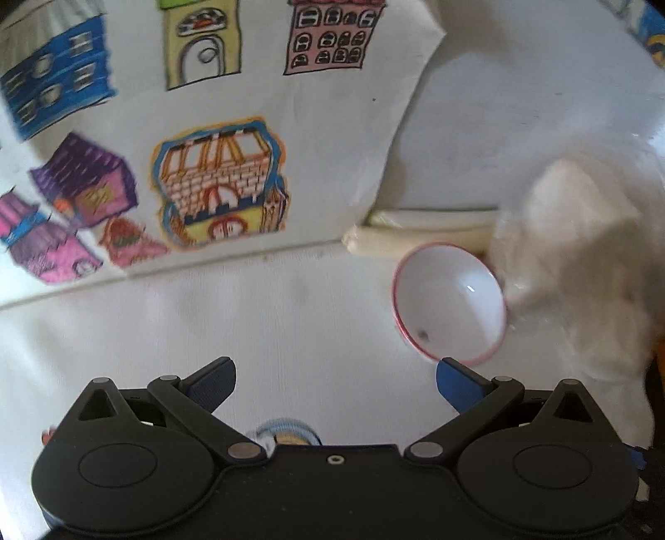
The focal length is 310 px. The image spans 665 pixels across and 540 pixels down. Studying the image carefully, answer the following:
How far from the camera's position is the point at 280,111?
133 mm

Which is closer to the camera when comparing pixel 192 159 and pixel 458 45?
pixel 458 45

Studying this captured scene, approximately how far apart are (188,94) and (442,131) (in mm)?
146

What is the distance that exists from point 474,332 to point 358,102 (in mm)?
190

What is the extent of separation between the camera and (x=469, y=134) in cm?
17.4

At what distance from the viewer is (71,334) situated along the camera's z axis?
0.186m

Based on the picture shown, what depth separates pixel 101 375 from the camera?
18.0 cm

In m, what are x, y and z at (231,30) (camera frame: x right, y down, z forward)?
(-0.041, -0.100, 0.086)

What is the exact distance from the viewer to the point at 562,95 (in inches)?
5.58

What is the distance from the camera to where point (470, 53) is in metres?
0.116

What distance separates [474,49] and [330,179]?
118 mm

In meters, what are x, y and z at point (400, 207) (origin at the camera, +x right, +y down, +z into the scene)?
(0.052, -0.062, 0.240)

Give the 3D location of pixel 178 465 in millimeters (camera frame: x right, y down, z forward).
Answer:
(-31, 36, 49)

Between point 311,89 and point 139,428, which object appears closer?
point 139,428

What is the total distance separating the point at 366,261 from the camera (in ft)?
0.810

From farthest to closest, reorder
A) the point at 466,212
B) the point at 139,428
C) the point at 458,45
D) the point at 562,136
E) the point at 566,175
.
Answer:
the point at 466,212 → the point at 562,136 → the point at 566,175 → the point at 458,45 → the point at 139,428

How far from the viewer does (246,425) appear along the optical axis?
0.614ft

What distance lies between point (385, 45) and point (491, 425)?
152 millimetres

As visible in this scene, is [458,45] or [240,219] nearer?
[458,45]

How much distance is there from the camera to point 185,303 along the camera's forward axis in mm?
214

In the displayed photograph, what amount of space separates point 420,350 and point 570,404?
119mm

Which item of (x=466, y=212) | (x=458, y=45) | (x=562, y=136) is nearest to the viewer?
(x=458, y=45)

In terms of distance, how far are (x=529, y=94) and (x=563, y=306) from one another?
0.529ft
